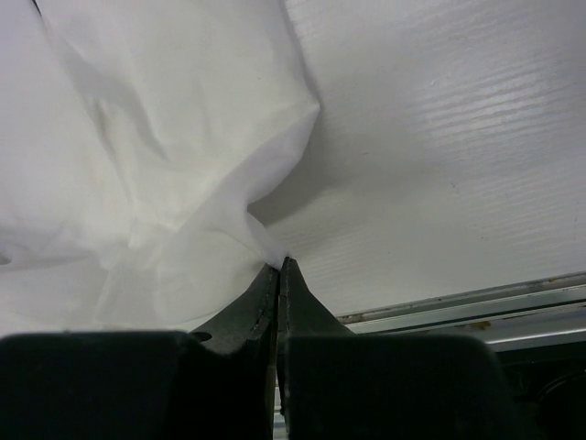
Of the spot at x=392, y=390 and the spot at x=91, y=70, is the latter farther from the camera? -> yep
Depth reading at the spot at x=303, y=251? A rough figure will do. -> It's roughly 0.21 m from the lens.
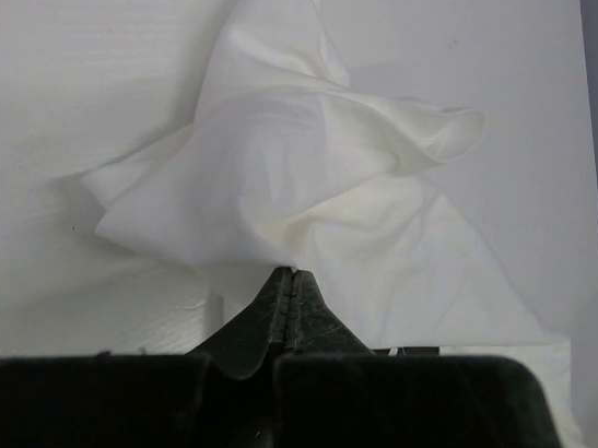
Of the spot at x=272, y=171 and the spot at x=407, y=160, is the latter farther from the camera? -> yep
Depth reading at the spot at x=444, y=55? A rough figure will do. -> It's roughly 0.30 m from the lens.
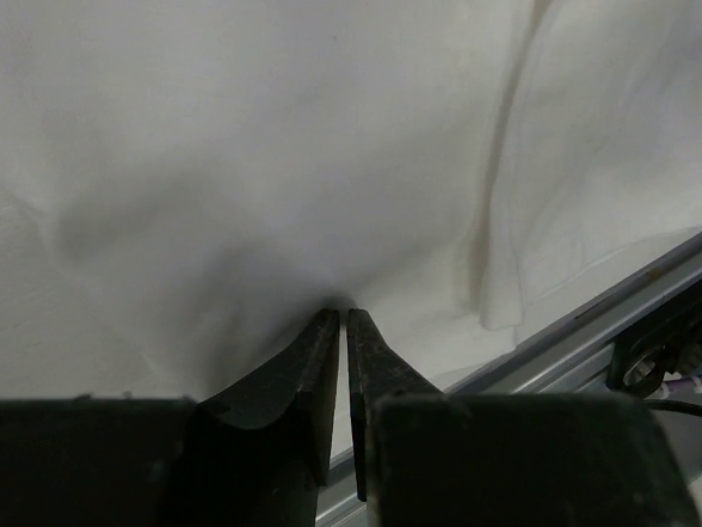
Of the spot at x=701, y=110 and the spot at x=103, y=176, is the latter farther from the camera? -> nope
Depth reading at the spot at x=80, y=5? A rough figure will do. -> It's roughly 0.08 m from the lens.
